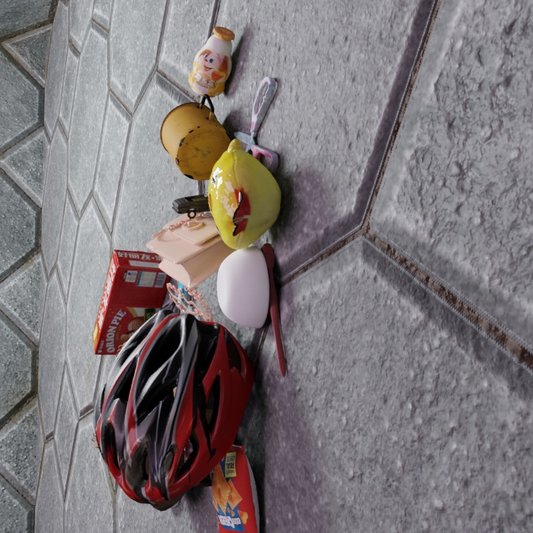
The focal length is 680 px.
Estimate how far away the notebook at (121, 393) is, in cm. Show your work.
Opposite edges: (156, 337), (102, 454)
True size ≈ 21.1 cm
Apparent size = √((156 - 102)² + (454 - 337)²) = 129 px
Distance = focal length × true size / apparent size = 680 × 21.1 / 129 = 111.2 cm
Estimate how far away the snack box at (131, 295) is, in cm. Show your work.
Opposite edges: (140, 251), (113, 355)
True size ≈ 21.9 cm
Apparent size = √((140 - 113)² + (355 - 251)²) = 107 px
Distance = focal length × true size / apparent size = 680 × 21.9 / 107 = 139.2 cm
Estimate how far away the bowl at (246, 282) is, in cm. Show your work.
Opposite edges: (252, 246), (252, 328)
True size ≈ 11.4 cm
Apparent size = 328 - 246 = 82 px
Distance = focal length × true size / apparent size = 680 × 11.4 / 82 = 94.5 cm
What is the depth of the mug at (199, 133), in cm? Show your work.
Opposite edges: (172, 109), (209, 178)
True size ≈ 12.6 cm
Apparent size = √((209 - 172)² + (178 - 109)²) = 78 px
Distance = focal length × true size / apparent size = 680 × 12.6 / 78 = 109.8 cm
